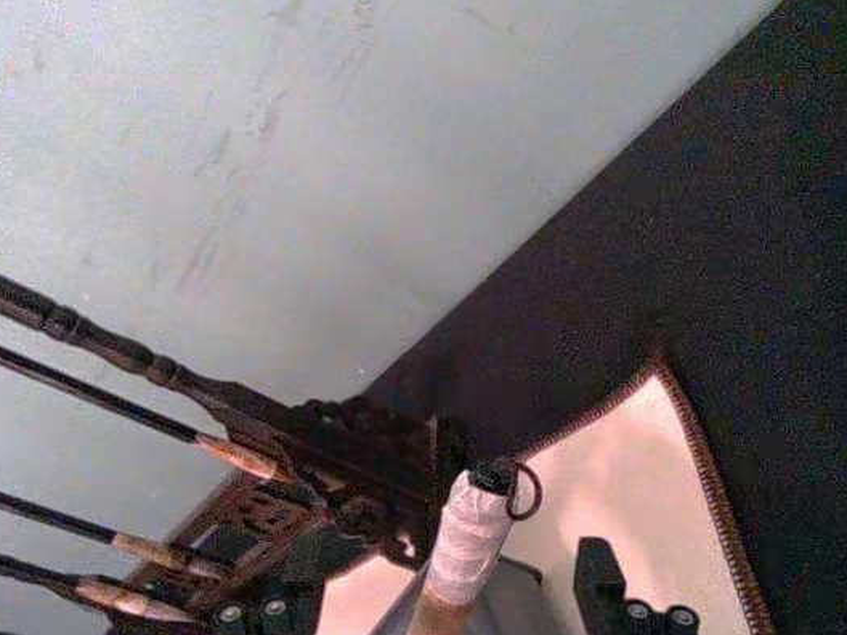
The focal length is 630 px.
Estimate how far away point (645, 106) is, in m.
0.339
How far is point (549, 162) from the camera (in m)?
0.366
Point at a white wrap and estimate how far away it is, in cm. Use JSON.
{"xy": [477, 523], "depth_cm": 13.3}
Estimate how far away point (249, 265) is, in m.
0.423
